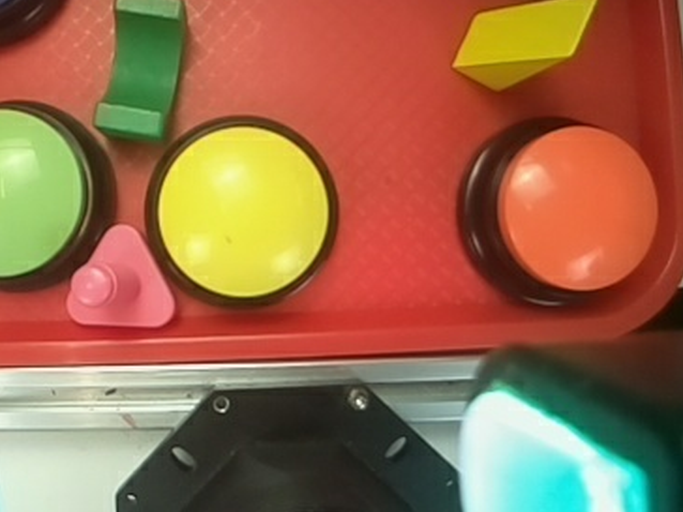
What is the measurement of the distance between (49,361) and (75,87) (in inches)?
5.07

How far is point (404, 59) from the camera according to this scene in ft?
0.99

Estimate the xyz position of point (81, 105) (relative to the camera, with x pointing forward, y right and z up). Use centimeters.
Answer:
(27.6, -12.2, 7.1)

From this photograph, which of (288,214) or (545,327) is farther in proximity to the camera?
(545,327)

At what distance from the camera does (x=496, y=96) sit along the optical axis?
309 mm

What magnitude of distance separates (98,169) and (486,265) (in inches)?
7.14

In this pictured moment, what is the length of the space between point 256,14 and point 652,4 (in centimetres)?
19.3

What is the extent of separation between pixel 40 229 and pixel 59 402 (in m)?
0.09

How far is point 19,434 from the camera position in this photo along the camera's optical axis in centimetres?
27.1

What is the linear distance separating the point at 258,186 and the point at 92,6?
12.4cm

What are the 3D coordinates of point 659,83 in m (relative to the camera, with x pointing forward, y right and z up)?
(0.311, 0.153, 0.083)

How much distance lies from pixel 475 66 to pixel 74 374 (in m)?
0.23

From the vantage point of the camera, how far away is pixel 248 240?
258mm

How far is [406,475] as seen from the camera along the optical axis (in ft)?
0.92

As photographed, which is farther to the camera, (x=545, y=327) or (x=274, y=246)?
(x=545, y=327)

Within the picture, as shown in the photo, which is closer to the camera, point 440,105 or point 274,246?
point 274,246

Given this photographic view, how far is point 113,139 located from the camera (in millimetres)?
277

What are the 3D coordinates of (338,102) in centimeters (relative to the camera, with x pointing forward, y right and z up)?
(29.5, -0.1, 7.3)

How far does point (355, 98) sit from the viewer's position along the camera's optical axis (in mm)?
296

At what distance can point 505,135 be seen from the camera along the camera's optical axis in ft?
0.98

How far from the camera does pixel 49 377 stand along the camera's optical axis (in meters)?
0.27
